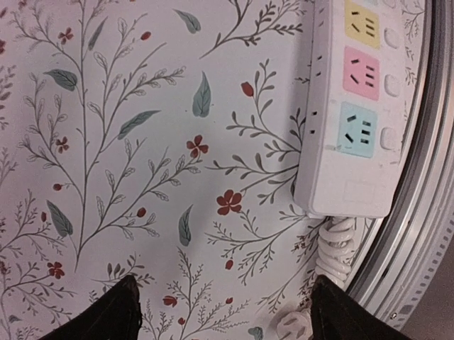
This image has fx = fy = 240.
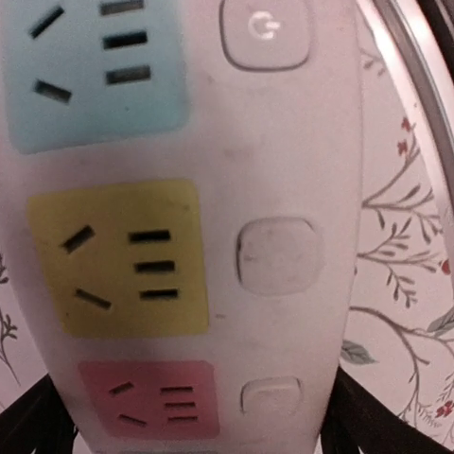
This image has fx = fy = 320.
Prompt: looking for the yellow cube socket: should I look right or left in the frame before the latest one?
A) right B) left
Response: A)

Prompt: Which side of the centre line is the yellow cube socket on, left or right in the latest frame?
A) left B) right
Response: A)

